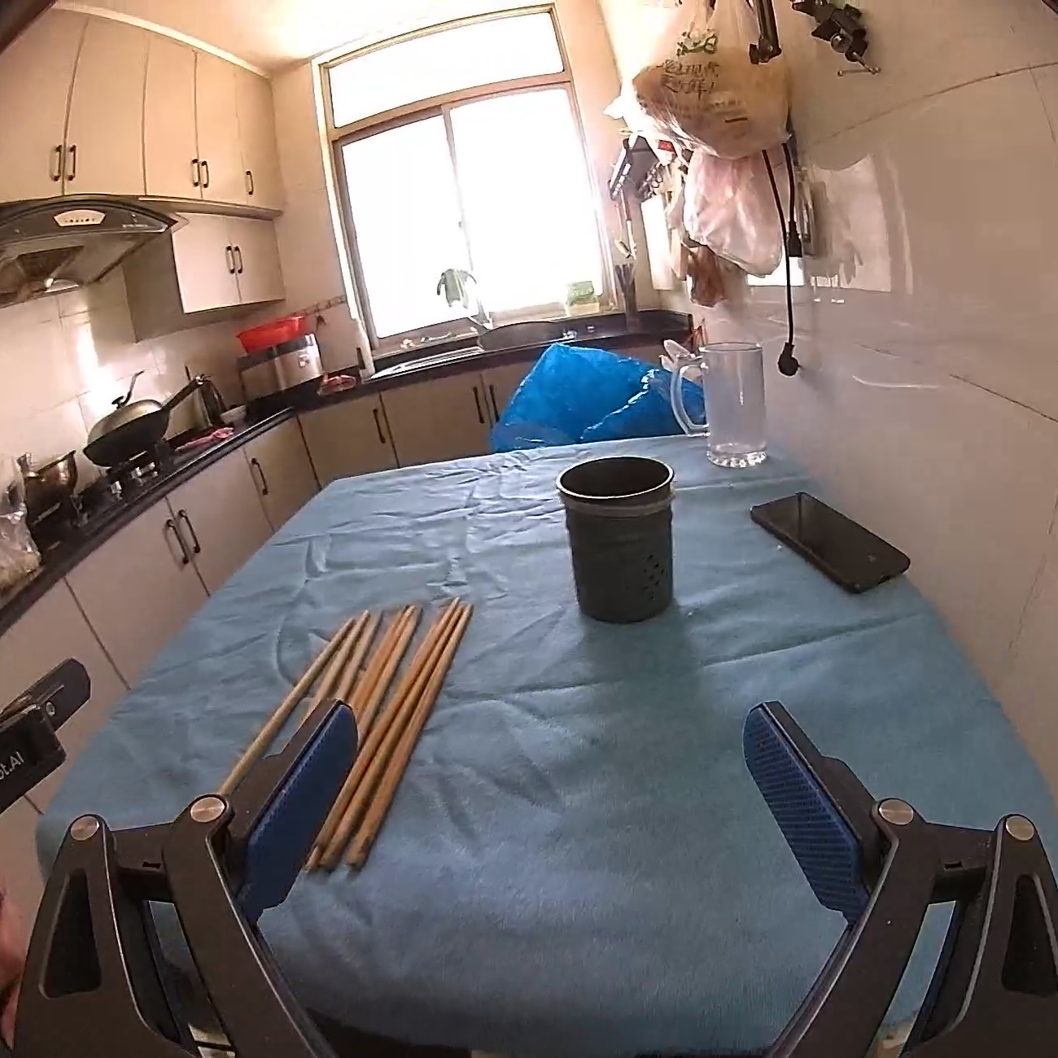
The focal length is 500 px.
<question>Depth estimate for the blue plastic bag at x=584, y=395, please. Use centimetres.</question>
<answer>Depth: 96.1 cm.</answer>
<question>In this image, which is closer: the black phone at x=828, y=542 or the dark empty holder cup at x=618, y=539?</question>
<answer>Going with the dark empty holder cup.</answer>
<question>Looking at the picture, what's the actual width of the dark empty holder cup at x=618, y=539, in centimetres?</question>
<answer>I'd put it at 7.2 cm.</answer>
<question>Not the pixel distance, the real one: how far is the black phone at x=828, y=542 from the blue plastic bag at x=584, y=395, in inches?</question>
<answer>approx 26.5 in</answer>
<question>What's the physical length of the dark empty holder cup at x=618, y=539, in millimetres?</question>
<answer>My estimate is 127 mm.</answer>
